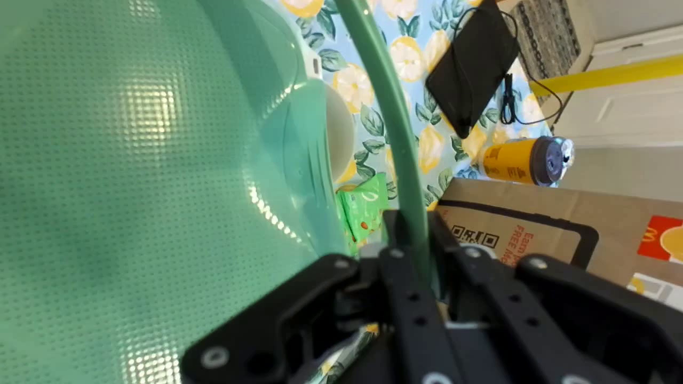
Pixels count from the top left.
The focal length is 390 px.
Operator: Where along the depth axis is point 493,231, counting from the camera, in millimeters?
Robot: roughly 609 millimeters
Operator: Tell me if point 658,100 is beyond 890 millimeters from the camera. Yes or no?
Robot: yes
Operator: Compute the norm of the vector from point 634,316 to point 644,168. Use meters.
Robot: roughly 2.457 meters
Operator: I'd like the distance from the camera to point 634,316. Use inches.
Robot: roughly 3.8 inches
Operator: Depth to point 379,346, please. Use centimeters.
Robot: roughly 9.1 centimeters
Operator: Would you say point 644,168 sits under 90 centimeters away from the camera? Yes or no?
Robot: no
